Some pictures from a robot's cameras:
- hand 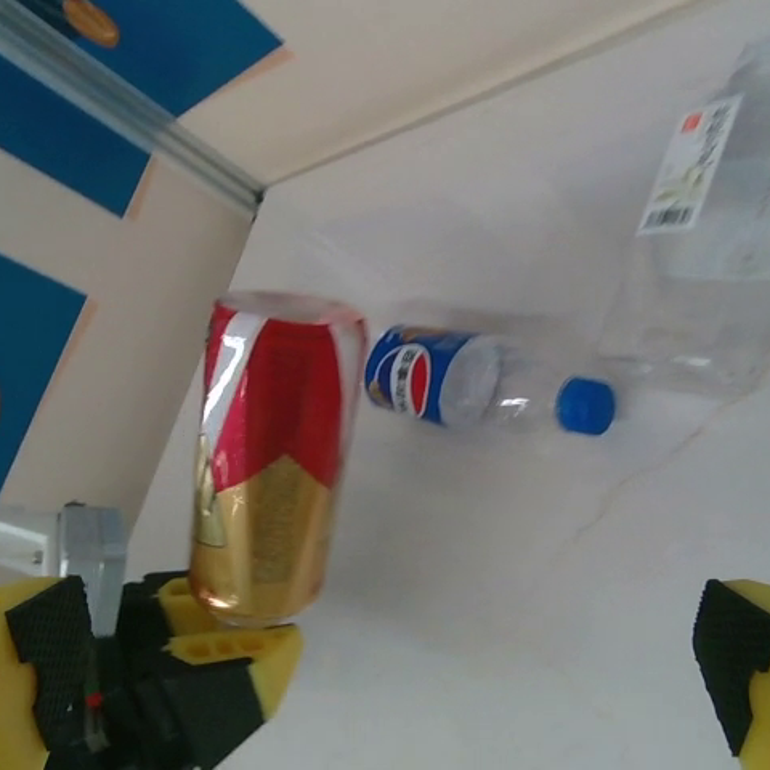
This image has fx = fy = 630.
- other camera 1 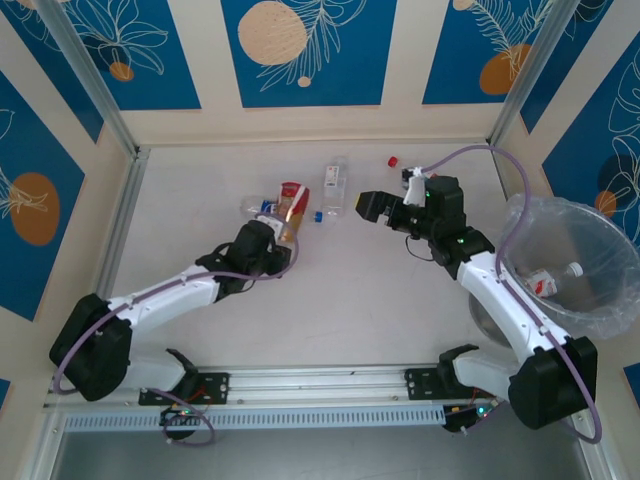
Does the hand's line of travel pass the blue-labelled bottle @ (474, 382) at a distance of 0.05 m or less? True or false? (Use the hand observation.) False
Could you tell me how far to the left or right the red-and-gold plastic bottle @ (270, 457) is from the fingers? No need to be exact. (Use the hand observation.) Left by 0.05 m
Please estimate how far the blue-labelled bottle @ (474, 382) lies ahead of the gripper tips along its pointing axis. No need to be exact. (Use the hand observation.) 0.27 m
